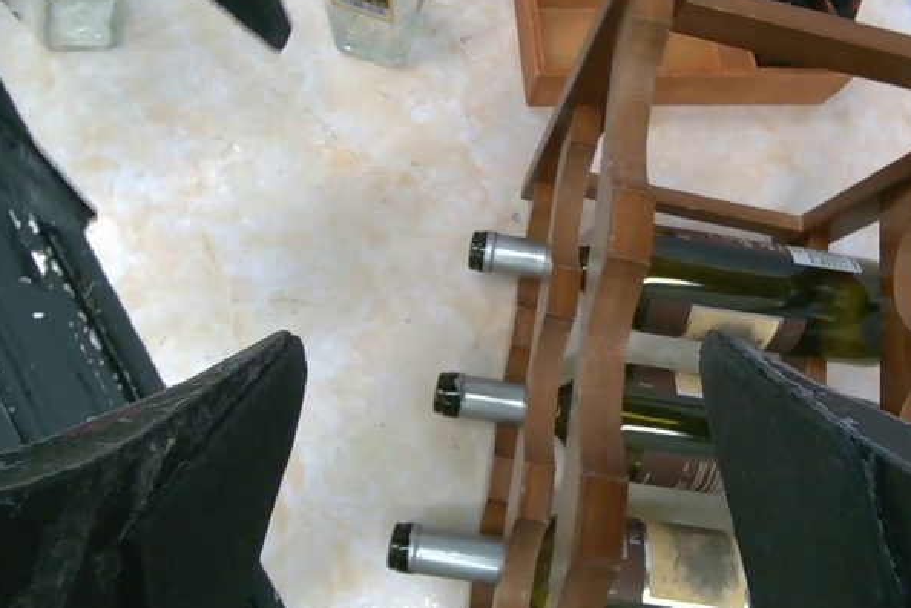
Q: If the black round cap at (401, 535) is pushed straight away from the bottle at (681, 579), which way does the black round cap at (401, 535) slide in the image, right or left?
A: Left
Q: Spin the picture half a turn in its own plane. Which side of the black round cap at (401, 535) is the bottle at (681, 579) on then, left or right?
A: Left
